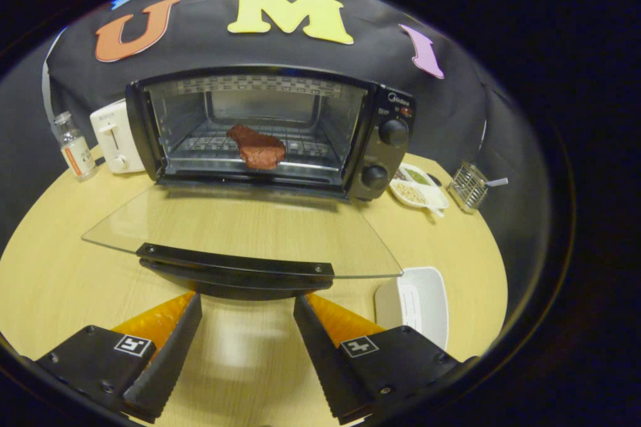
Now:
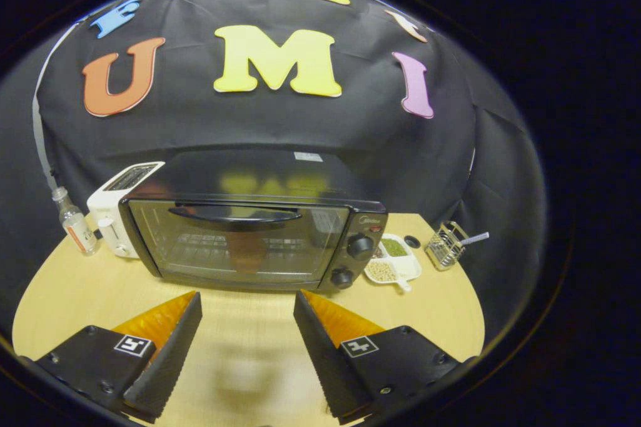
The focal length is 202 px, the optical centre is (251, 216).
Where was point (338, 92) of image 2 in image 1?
[350, 41]
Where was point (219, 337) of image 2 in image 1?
[224, 250]
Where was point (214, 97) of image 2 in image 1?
[227, 38]
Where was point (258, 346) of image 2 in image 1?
[278, 260]
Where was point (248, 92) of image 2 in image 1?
[262, 33]
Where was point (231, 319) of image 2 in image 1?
[242, 227]
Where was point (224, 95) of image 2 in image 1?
[238, 36]
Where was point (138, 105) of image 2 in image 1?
[150, 47]
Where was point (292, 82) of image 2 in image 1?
[305, 29]
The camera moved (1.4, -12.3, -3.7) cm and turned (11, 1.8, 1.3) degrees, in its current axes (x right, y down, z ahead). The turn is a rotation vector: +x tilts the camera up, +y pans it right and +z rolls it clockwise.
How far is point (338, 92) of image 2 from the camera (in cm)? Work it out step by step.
In image 1: (350, 41)
Lens distortion: too large to triangulate
Estimated depth ≈ 42.5 cm
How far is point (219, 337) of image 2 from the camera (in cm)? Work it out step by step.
In image 1: (224, 250)
Lens distortion: too large to triangulate
Estimated depth ≈ 24.5 cm
